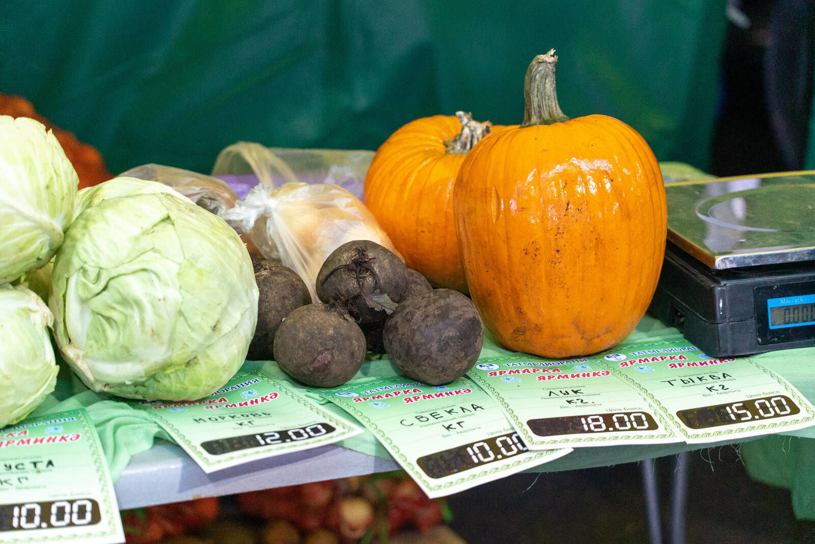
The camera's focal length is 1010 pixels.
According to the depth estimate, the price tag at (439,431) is 34.0 in from the camera.
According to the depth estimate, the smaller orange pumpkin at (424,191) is 44.6 in from the camera.
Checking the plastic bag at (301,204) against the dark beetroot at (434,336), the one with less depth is the dark beetroot.
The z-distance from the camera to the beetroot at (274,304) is 38.4 in.
